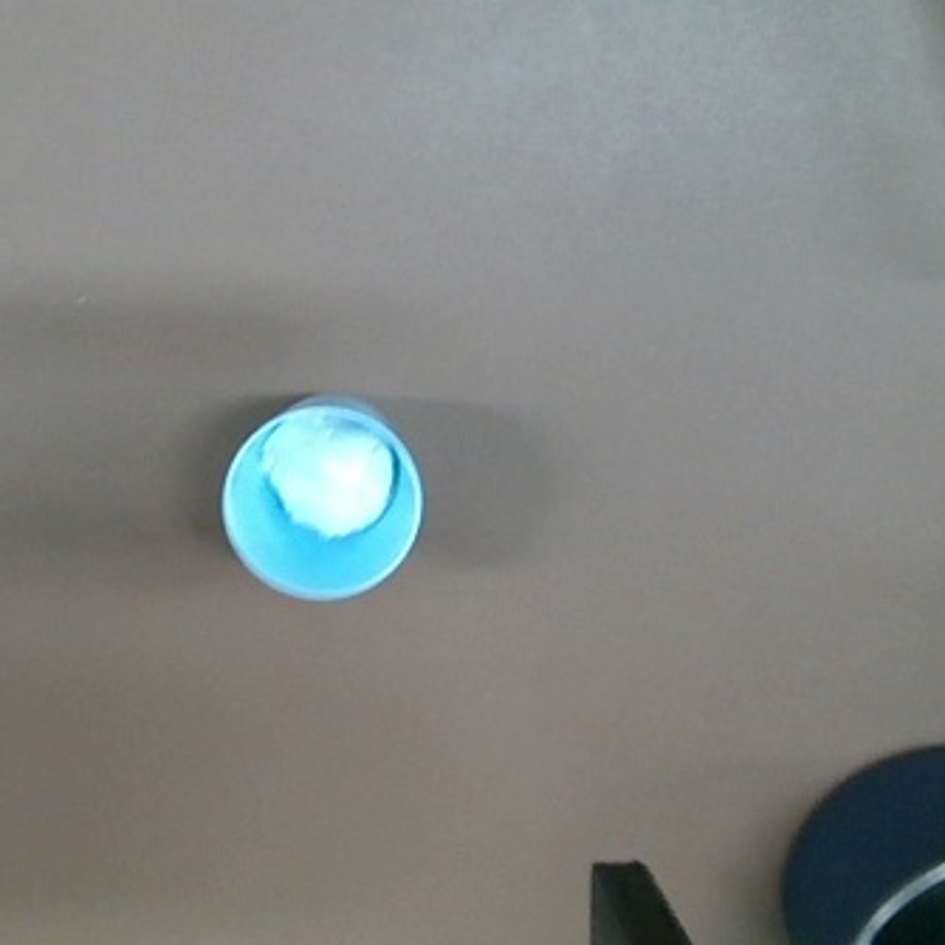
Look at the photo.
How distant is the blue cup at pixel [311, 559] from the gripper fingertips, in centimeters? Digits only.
30.8

